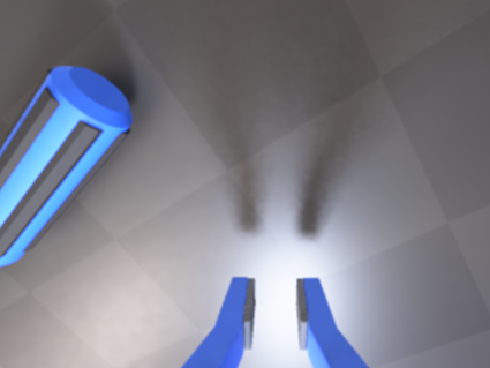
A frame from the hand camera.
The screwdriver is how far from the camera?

approx. 3.4 inches

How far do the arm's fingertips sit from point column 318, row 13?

approx. 3.4 inches

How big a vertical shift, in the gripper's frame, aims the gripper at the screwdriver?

up by 1.6 inches

